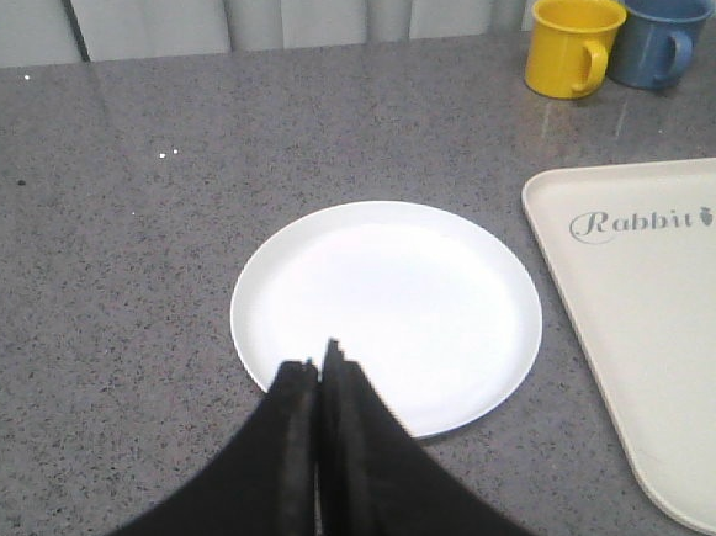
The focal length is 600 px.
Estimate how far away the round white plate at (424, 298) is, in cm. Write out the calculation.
Real span ≈ 18.5 cm
Edge pixels: (245, 266), (535, 356)
Span in the image = √((535 − 245)² + (356 − 266)²) = 304 px
Distance = focal length × real span / span in the image = 600 × 18.5 / 304 = 36.5 cm
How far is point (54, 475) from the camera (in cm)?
32.3
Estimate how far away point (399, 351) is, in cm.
36.4
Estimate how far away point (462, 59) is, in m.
0.61
